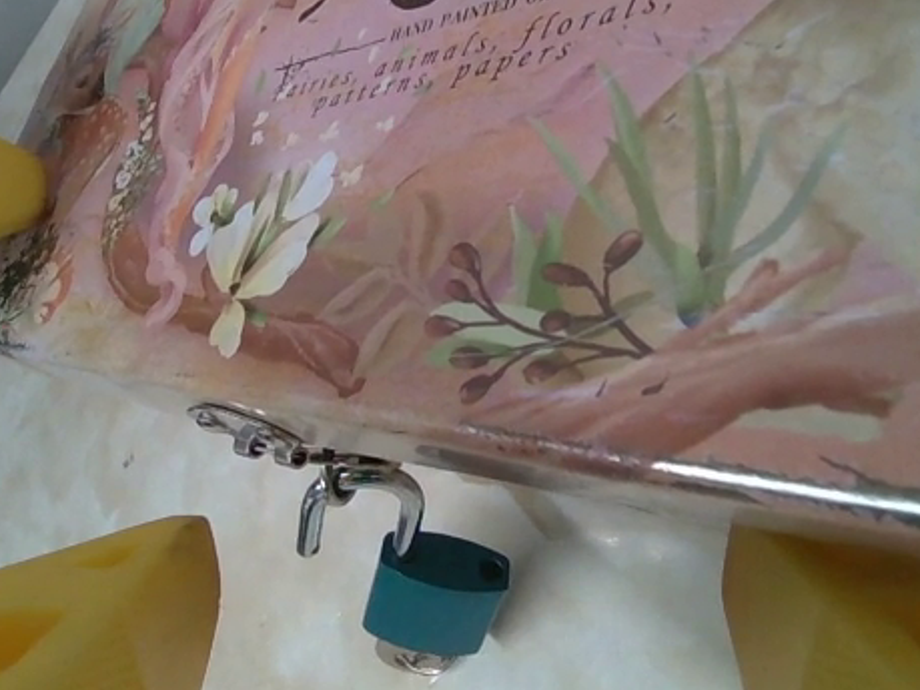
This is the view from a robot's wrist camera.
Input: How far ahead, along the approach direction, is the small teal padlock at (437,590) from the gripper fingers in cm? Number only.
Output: 3.4
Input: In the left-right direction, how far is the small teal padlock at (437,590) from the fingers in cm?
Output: 0.6 left
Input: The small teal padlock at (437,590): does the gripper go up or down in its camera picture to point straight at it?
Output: down
